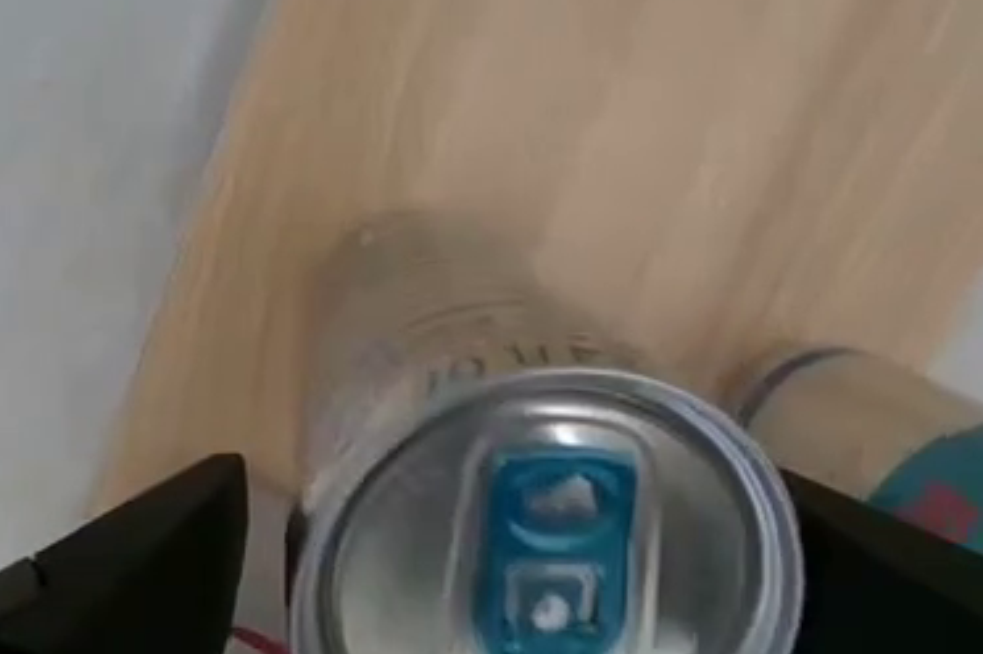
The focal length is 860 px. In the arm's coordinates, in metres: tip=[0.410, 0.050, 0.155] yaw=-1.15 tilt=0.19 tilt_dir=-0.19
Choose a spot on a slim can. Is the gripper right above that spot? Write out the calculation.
Slim can: at (536, 560)
Spot straight below the gripper: (482, 495)
Gap right in the picture: about 0.001 m
Gap up in the picture: about 0.002 m
Picture right, in the arm's axes = (cos(yaw), sin(yaw)) = (cos(-1.15), sin(-1.15)) = (0.408, -0.913)
Picture up, in the arm's axes = (-sin(yaw), cos(yaw)) = (0.913, 0.408)
Move = gap right * picture right + gap up * picture up = 0.001 * (0.408, -0.913) + 0.002 * (0.913, 0.408) = (0.002, 0.000) m
New position = tip + move = (0.410, 0.050) + (0.002, 0.000) = (0.412, 0.050) m
Length of the move = sqrt(0.002^2 + 0.000^2) = 0.002 m
Lined up (within 0.02 m)? 0.002 < 0.02, so yes
